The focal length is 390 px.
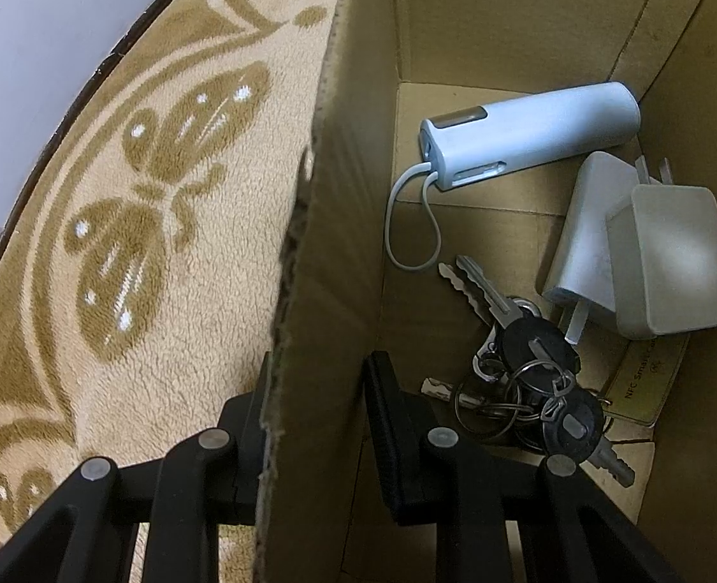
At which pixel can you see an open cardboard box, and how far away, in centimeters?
(329,165), 6.4 centimeters

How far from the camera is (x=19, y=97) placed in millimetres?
580

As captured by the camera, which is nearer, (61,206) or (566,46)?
(566,46)

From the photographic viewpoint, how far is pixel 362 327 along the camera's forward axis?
0.361ft

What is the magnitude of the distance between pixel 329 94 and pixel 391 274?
0.343ft

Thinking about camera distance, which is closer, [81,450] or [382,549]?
[382,549]

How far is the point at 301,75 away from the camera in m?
0.201

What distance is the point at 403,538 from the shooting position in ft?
0.442

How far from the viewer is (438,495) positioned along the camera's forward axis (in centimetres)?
6.8

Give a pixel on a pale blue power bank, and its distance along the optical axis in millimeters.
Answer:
[533, 127], 138 millimeters

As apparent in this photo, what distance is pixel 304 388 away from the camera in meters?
0.062

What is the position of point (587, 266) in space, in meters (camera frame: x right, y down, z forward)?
(0.083, -0.008, 0.126)

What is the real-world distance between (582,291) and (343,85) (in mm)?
109

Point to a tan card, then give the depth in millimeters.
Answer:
(647, 376), 135 millimeters

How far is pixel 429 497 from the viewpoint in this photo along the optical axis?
0.222ft

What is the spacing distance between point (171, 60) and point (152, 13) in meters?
0.942

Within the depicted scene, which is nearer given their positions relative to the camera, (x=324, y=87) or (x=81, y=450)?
(x=324, y=87)

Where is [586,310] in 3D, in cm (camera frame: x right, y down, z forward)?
(8.5, 0.9, 12.9)

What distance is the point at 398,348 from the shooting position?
6.09 inches

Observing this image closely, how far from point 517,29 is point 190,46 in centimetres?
23.5
